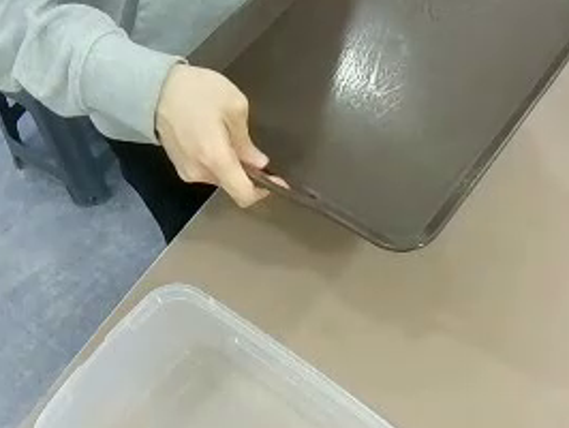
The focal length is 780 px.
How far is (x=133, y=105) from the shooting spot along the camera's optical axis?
618 mm

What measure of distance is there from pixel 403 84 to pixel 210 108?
190 mm

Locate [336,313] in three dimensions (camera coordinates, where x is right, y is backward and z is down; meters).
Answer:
(0.052, -0.758, 0.098)

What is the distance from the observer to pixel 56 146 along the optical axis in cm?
173.3

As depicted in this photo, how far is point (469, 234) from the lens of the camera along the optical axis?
2.592 feet

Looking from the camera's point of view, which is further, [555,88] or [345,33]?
[555,88]

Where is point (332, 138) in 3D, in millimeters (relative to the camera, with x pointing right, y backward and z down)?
(42, -673, -67)

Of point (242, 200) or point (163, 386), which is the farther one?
point (163, 386)

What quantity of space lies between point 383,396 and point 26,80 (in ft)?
1.440

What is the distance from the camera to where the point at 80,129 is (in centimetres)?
170.3

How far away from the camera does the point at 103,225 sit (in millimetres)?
1861

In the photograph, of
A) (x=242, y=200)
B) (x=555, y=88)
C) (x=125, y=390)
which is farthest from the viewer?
(x=555, y=88)

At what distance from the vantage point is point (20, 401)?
5.406ft

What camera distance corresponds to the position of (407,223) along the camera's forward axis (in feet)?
2.023

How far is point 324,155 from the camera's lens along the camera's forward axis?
2.187 ft

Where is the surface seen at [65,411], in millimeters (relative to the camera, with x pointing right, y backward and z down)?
(-191, -635, 168)

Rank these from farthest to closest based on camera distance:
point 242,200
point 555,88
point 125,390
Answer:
point 555,88 → point 125,390 → point 242,200

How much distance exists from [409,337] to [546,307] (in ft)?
0.474

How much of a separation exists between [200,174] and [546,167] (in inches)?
16.06

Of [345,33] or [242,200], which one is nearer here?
[242,200]

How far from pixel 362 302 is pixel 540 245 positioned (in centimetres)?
19.9

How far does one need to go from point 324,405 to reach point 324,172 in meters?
0.200

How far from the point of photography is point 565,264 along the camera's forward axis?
0.764 metres
